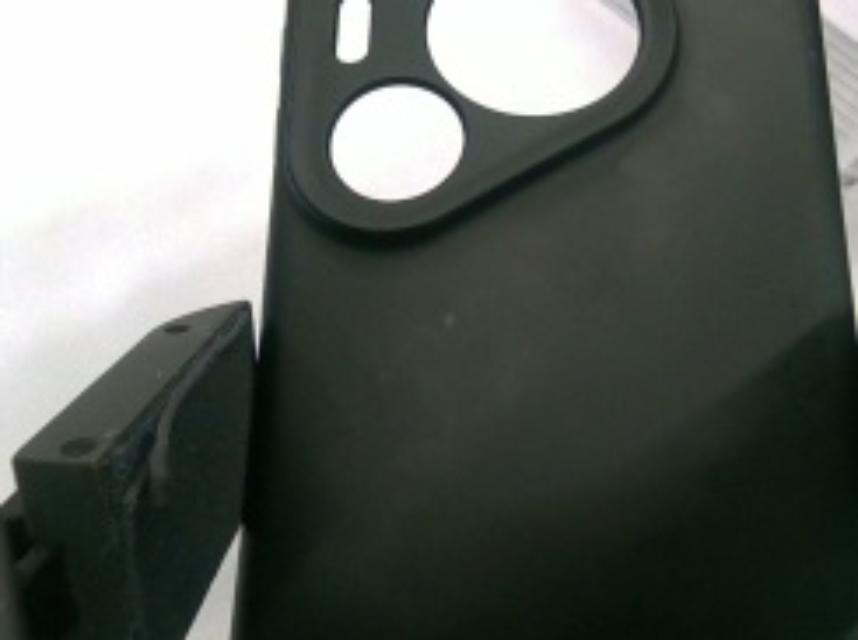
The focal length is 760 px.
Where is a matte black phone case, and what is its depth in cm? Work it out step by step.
Pixel: (562, 561)
Opposite edges: (264, 335), (852, 335)
Apparent size = 852 - 264 = 588 px
Real size ≈ 7.4 cm
Distance = focal length * real size / apparent size = 760 * 7.4 / 588 = 9.6 cm
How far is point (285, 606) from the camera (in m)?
0.090
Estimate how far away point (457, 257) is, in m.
0.098
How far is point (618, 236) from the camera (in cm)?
9.7
